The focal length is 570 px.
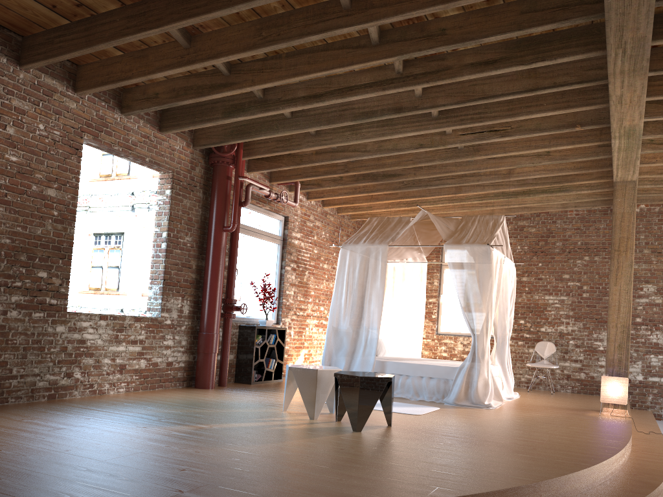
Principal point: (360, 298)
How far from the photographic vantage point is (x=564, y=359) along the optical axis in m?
10.3

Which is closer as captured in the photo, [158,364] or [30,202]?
[30,202]

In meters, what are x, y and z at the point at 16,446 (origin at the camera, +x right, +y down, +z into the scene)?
(-2.23, 0.96, 3.71)

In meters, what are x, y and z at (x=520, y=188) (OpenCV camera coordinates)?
(2.55, -1.74, 9.08)

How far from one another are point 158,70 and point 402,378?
476 centimetres

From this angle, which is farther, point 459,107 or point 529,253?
point 529,253

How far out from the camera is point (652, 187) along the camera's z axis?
29.1 ft

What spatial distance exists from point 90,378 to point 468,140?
513 cm

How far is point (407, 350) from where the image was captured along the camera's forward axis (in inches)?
385

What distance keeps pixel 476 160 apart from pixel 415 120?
5.85 ft

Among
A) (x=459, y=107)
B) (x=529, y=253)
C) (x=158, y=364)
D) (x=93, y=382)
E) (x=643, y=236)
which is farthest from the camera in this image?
(x=529, y=253)

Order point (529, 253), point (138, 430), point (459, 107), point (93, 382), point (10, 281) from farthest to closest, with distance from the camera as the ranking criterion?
point (529, 253) > point (459, 107) > point (93, 382) > point (10, 281) > point (138, 430)

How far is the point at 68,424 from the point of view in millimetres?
4531

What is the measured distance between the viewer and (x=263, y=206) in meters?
8.82

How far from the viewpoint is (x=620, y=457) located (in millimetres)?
4927

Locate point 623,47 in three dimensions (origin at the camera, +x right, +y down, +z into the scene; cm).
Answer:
(195, -186, 425)

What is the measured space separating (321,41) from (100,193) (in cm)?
2007

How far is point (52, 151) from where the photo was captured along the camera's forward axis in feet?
18.3

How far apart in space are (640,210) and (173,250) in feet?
25.7

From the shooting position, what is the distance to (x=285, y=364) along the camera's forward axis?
31.4ft

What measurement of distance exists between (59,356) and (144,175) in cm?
1746

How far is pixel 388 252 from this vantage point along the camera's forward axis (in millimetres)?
9544

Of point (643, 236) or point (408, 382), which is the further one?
point (643, 236)
